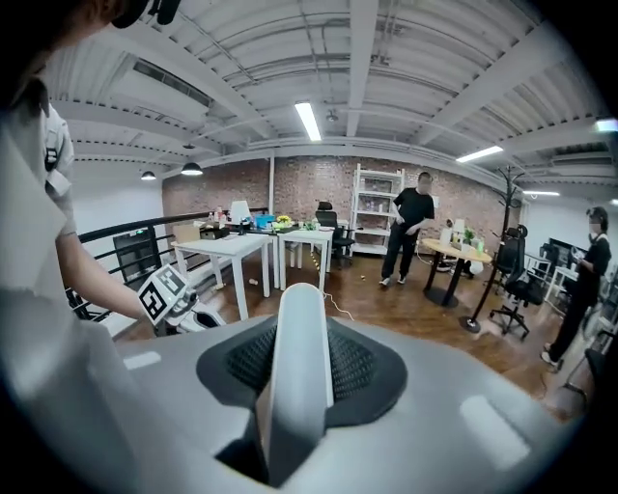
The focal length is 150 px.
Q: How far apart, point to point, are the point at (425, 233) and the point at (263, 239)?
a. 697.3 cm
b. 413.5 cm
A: b
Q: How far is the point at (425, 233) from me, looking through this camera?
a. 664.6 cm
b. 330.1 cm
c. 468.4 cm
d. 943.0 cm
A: b
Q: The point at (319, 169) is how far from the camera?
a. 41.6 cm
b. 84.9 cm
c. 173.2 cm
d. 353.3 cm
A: d
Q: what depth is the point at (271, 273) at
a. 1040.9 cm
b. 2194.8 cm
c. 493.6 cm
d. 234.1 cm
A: d
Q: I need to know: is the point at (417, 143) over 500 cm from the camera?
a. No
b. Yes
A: a
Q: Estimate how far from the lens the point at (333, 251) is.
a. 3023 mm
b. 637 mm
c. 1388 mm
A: a
